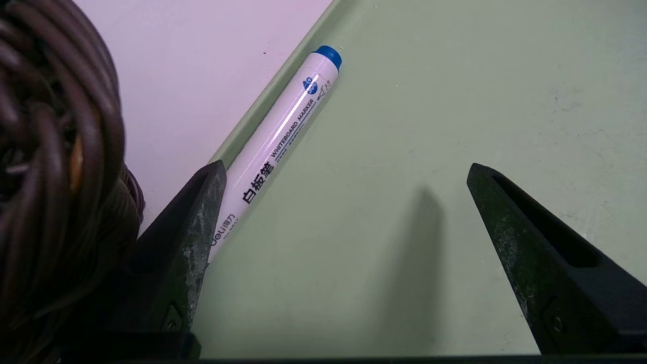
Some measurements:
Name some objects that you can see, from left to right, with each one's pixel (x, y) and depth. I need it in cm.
brown wicker basket: [71, 208], 5.0 cm
white whiteboard marker: [256, 164], 13.5 cm

